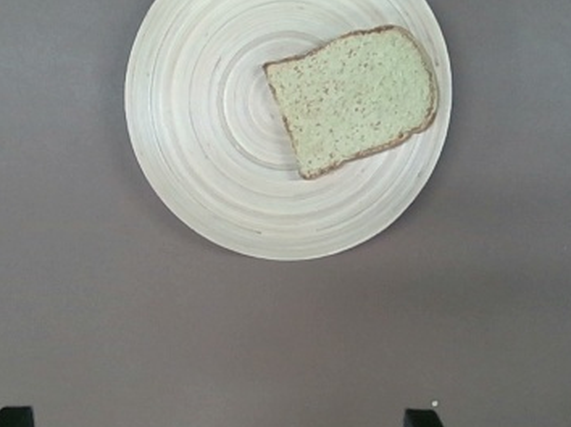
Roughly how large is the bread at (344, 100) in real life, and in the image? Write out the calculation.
True size ≈ 14.3 cm
Edges: (284, 123), (432, 68)
Apparent size = √((432 − 284)² + (123 − 68)²) = 158 px
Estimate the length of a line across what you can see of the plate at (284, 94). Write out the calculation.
True size ≈ 30.1 cm
Edges: (126, 94), (450, 94)
Apparent size = 450 − 126 = 324 px
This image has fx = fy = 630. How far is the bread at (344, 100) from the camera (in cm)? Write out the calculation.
Depth = focal length × true size / apparent size = 630 × 14.3 / 158 = 57.0 cm
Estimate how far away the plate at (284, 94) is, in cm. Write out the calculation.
Depth = focal length × true size / apparent size = 630 × 30.1 / 324 = 58.5 cm
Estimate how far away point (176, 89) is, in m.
0.598
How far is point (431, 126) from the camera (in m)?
0.574
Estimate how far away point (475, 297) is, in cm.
63.8
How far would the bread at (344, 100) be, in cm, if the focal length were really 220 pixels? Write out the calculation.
Depth = focal length × true size / apparent size = 220 × 14.3 / 158 = 19.9 cm
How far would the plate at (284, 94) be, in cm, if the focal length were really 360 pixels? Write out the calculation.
Depth = focal length × true size / apparent size = 360 × 30.1 / 324 = 33.4 cm
